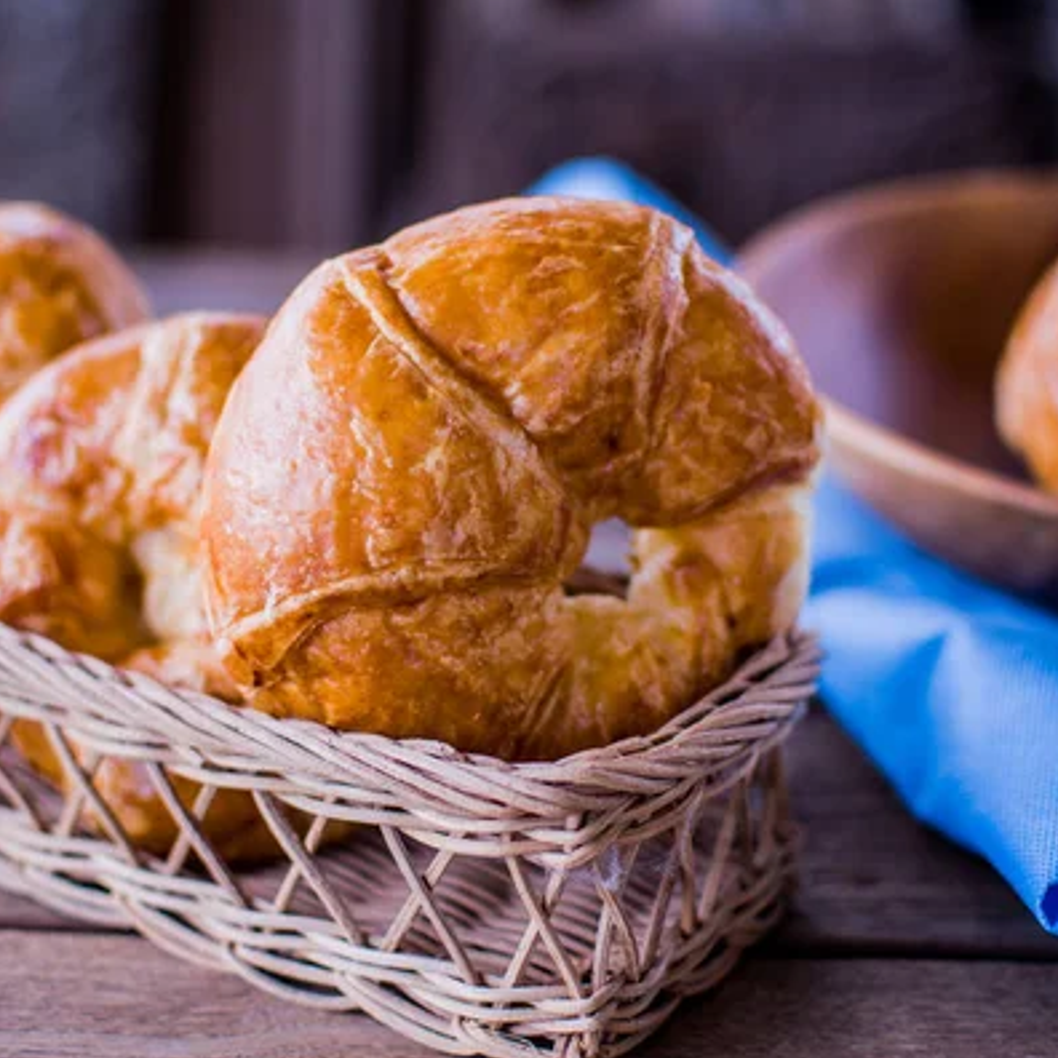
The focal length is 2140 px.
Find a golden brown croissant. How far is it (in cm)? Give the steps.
Location: (508, 482)
Edges: (209, 599), (802, 370)
Size in pixels = sqrt((802 - 209)**2 + (599 - 370)**2) = 636 px
True size ~ 10.9 cm
Depth = focal length * true size / size in pixels = 2140 * 10.9 / 636 = 36.7 cm
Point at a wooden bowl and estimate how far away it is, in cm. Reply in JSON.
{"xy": [933, 404], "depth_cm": 59.3}
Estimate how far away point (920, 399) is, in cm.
59.4
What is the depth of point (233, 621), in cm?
36.9
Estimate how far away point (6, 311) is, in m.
0.443
